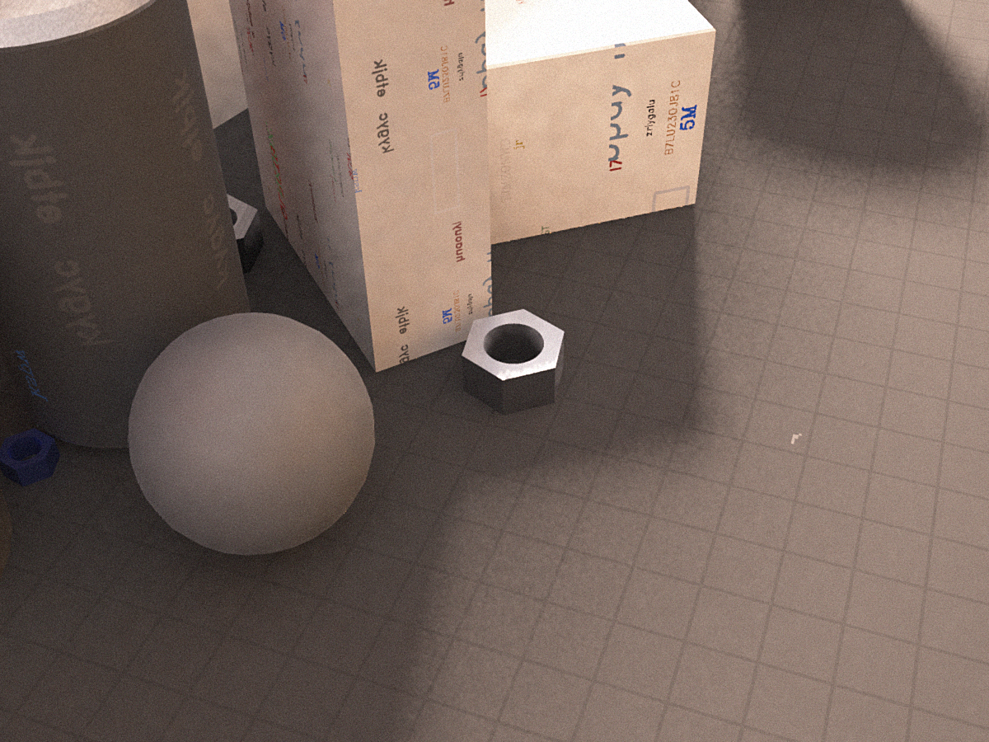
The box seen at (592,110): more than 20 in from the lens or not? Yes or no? No
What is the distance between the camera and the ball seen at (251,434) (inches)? 9.8 in
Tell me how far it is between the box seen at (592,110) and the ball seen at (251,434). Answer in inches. 6.3 in
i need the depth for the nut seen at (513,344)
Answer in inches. 13.1 in
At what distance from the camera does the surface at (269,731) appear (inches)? 9.9 in
